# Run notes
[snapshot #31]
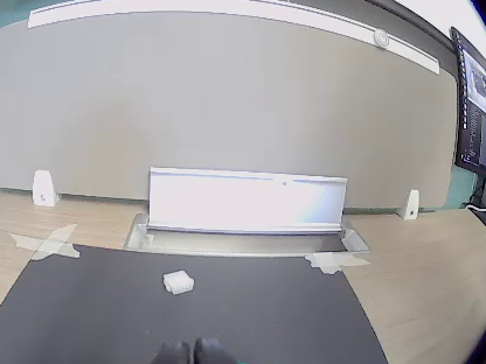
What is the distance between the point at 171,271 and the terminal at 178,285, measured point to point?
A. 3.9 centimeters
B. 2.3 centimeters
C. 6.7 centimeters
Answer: A
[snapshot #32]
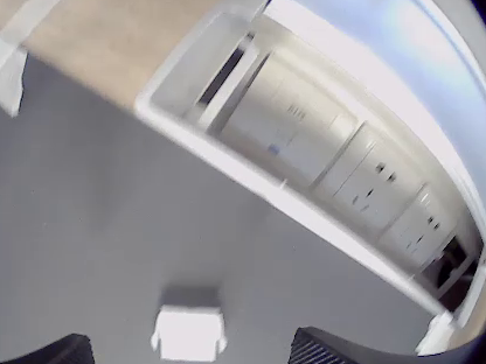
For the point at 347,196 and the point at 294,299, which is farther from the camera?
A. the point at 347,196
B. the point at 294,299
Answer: A
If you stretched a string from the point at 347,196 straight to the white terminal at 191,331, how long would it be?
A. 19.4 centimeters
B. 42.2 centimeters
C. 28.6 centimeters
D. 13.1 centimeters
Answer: A
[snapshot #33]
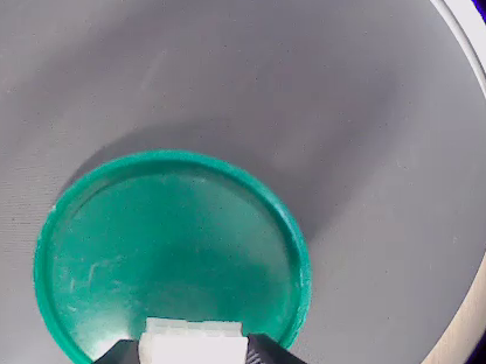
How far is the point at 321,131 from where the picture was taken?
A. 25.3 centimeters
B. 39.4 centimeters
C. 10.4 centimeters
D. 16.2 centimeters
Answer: C
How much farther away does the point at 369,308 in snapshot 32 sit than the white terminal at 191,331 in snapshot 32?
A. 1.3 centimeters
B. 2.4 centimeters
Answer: B
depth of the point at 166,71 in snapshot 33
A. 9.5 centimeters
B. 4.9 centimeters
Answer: A
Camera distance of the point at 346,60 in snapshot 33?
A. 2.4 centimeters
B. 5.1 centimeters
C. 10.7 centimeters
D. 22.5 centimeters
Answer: C
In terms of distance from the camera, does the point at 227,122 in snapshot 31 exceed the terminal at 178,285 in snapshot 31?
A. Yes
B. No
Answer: A
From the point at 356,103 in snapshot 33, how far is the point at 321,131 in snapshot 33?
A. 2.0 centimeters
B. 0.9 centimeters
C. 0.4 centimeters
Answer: A
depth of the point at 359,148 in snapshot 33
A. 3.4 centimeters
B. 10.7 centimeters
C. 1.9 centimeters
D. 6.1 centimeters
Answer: B
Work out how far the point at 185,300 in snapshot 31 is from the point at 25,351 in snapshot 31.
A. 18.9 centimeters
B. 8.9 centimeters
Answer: A
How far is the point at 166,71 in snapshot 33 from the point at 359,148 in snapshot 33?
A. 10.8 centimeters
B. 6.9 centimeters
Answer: B
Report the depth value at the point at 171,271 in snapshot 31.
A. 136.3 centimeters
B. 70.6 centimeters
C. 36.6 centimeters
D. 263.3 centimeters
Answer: C
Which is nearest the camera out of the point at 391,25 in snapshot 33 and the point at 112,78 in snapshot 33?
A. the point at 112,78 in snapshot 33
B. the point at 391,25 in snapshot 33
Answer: A
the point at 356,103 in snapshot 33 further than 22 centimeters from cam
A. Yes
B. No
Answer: B
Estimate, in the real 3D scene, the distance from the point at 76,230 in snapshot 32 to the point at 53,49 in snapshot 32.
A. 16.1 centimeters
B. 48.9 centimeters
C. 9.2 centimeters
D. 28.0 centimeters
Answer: C
